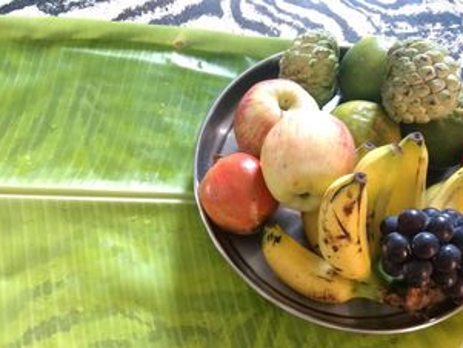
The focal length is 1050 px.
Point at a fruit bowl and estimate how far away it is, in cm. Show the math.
Position in the image: (293, 224)
Endpoints: (206, 116), (363, 331)
Apparent size = sqrt((363 - 206)**2 + (331 - 116)**2) = 266 px
Physical size ~ 21.5 cm
Distance from the camera = focal length * physical size / apparent size = 1050 * 21.5 / 266 = 84.9 cm
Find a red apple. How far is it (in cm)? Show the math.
Position in the image: (306, 157)
Endpoints: (280, 202), (331, 116)
Apparent size = sqrt((331 - 280)**2 + (202 - 116)**2) = 100 px
Physical size ~ 7.6 cm
Distance from the camera = focal length * physical size / apparent size = 1050 * 7.6 / 100 = 79.8 cm
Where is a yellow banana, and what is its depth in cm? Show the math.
Position in the image: (309, 270)
Endpoints: (262, 242), (380, 301)
Apparent size = sqrt((380 - 262)**2 + (301 - 242)**2) = 132 px
Physical size ~ 10.3 cm
Distance from the camera = focal length * physical size / apparent size = 1050 * 10.3 / 132 = 81.9 cm
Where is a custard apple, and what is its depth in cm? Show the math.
Position in the image: (420, 82)
Endpoints: (416, 122), (423, 40)
Apparent size = sqrt((423 - 416)**2 + (122 - 40)**2) = 82 px
Physical size ~ 6.4 cm
Distance from the camera = focal length * physical size / apparent size = 1050 * 6.4 / 82 = 82.0 cm
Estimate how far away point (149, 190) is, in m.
0.904
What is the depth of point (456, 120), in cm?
84.4
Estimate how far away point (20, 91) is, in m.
0.955
